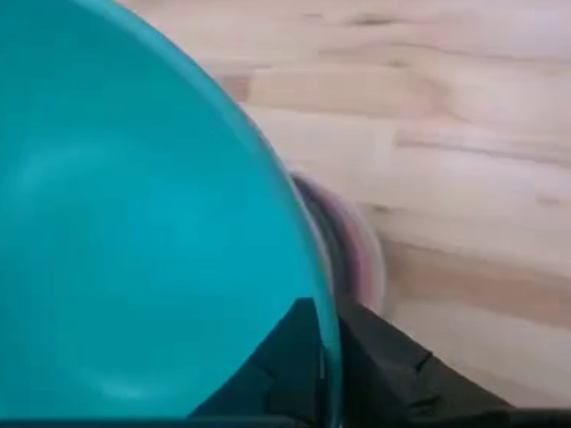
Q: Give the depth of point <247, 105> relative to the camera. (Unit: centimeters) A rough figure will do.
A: approx. 47 centimeters
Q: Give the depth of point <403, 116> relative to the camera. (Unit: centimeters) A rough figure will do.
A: approx. 40 centimeters
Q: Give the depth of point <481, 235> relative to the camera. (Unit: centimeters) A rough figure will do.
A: approx. 36 centimeters
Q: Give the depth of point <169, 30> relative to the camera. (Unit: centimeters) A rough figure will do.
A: approx. 52 centimeters
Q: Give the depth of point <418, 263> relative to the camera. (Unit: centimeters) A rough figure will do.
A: approx. 38 centimeters
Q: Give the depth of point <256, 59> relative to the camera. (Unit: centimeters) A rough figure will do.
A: approx. 47 centimeters
